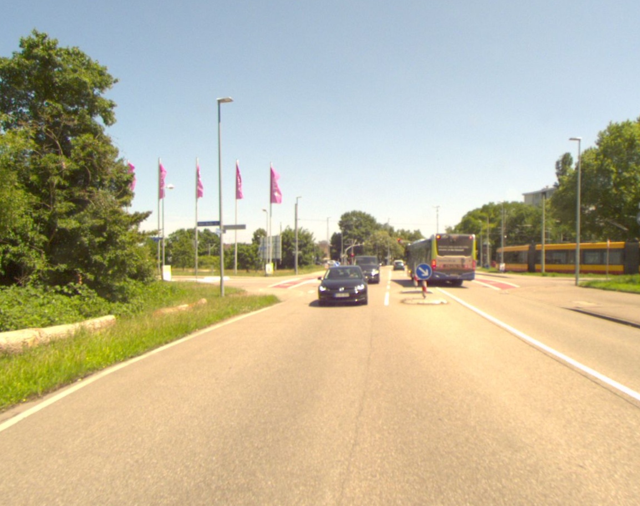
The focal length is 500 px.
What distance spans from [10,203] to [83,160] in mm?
4349

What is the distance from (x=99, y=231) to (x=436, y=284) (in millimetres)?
20447

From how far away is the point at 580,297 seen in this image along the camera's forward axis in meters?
21.2

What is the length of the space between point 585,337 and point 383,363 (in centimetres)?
552

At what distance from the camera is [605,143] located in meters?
60.1

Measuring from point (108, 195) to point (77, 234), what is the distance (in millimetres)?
2388

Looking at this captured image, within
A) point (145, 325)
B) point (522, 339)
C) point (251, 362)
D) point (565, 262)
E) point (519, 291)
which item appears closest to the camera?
point (251, 362)

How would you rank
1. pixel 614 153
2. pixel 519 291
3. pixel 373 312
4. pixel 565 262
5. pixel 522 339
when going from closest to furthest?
pixel 522 339
pixel 373 312
pixel 519 291
pixel 565 262
pixel 614 153

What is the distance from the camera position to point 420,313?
620 inches

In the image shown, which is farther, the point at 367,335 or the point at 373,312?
the point at 373,312

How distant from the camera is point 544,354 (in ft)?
27.9

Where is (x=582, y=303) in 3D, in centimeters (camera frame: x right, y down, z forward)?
(991, 193, 1855)

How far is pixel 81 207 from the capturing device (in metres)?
18.5

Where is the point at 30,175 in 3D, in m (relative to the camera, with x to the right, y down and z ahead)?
(-9.07, -2.40, 16.42)

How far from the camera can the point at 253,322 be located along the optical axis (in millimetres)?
14328

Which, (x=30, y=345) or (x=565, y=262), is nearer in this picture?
(x=30, y=345)

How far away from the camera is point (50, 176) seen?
1724 cm

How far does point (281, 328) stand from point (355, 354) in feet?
14.1

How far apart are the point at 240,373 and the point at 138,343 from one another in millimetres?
2758

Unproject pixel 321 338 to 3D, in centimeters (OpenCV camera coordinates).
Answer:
(7, 191, 1120)

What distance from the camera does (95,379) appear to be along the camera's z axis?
7.43 m

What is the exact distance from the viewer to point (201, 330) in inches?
479

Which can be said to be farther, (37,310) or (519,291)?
(519,291)
